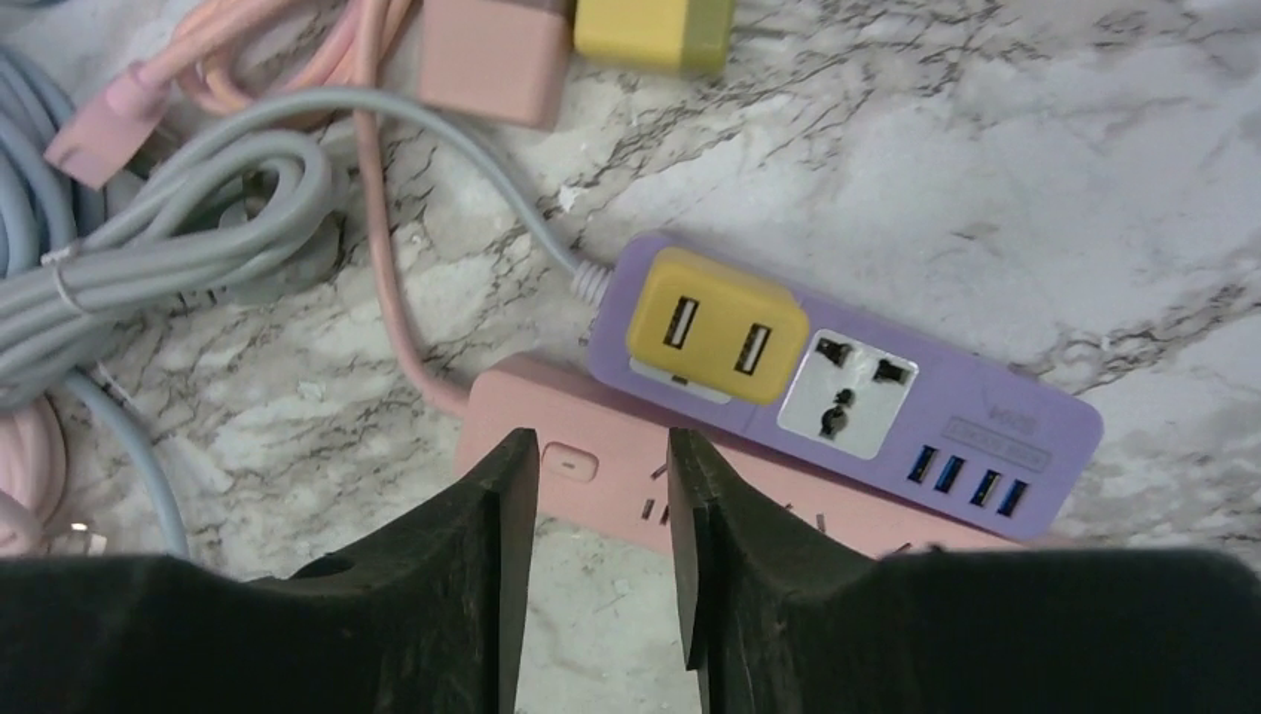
Query: Suppose the frame were flipped horizontally; would the yellow adapter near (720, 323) then be leftward of the purple power strip?
Result: no
Query: If the frame were rotated by two half-turns, where would the purple power strip sit relative to the yellow adapter, right or left?
Result: right
